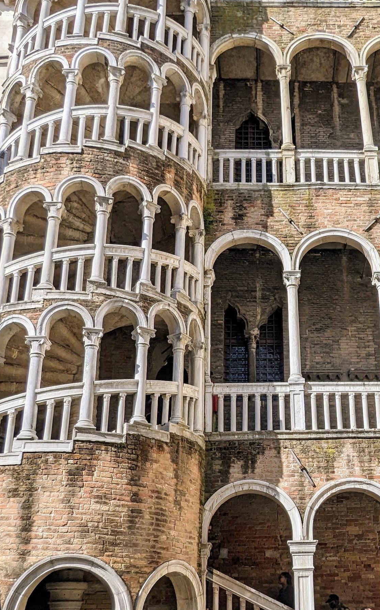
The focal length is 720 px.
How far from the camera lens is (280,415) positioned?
13.9m

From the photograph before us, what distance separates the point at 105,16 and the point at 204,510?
10166 millimetres

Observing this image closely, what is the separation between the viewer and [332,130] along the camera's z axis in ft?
65.0

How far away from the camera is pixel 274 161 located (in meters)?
16.9

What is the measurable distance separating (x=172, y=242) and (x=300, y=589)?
289 inches

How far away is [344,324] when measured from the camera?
17.4 meters

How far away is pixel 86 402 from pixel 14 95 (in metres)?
7.61

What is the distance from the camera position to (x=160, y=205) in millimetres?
14828

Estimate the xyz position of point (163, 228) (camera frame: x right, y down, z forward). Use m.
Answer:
(-0.56, -1.56, 15.26)

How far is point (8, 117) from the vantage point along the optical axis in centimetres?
1547

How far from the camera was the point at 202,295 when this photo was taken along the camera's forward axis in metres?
14.8

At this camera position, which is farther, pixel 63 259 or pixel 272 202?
pixel 272 202

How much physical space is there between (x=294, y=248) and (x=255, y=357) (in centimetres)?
294

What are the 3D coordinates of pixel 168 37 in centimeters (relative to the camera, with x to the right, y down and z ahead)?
(-47, -577, 1621)

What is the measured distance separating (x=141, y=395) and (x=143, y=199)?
3.89 metres

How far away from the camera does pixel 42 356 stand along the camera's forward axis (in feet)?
40.0

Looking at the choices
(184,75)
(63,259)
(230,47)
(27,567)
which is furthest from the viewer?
(230,47)

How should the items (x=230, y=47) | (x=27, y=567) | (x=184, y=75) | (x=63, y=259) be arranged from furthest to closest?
(x=230, y=47) → (x=184, y=75) → (x=63, y=259) → (x=27, y=567)

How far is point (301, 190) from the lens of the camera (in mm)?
16416

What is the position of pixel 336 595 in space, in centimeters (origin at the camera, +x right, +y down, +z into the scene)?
(304, 606, 1459)

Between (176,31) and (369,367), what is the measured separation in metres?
8.71

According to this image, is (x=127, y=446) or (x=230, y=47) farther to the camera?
(x=230, y=47)

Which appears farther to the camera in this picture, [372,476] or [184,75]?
[184,75]
